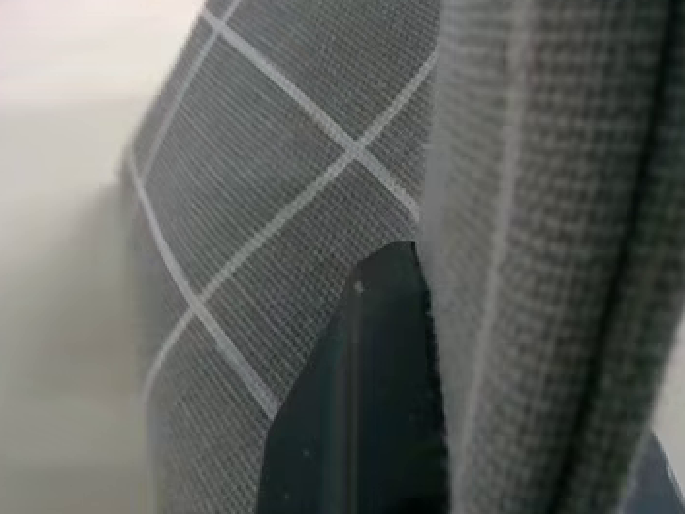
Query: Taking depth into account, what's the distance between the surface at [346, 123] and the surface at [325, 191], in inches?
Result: 0.4 in
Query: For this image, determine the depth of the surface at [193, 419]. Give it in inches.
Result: 4.2 in
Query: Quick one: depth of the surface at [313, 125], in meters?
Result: 0.114 m
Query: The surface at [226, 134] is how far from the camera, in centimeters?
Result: 12.8 cm
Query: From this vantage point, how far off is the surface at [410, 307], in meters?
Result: 0.069 m
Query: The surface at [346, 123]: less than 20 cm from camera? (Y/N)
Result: Y
